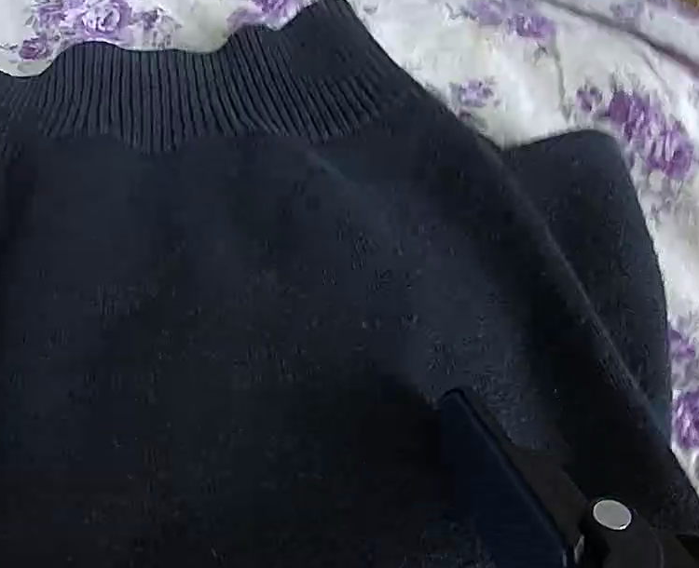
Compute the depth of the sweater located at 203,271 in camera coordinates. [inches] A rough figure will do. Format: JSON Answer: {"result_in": 5}
